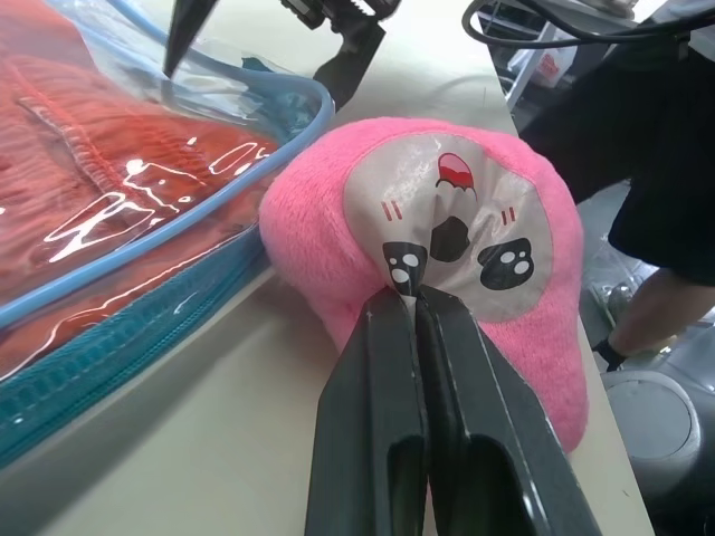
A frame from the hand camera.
Taking 20 centimeters as the threshold, is the spot at pixel (283, 176) beyond it from the camera? Write 1 for yes and 0 for no. 0
the spot at pixel (385, 312) vs the spot at pixel (208, 303), which is further away The spot at pixel (208, 303) is the more distant one.
Would the spot at pixel (650, 461) be farther from the viewpoint than the spot at pixel (239, 324)? Write 1 for yes and 0 for no. 1
Give me the depth of the spot at pixel (370, 147). In centimeters, please. A rough figure will do. That's 11 centimeters.
depth from camera for the spot at pixel (194, 420)
In centimeters, please. A rough figure will do. Approximately 12 centimeters.
Can you measure the spot at pixel (370, 147) to the spot at pixel (208, 303) (centimeters)? A rough figure will do. Best guess: 7 centimeters.
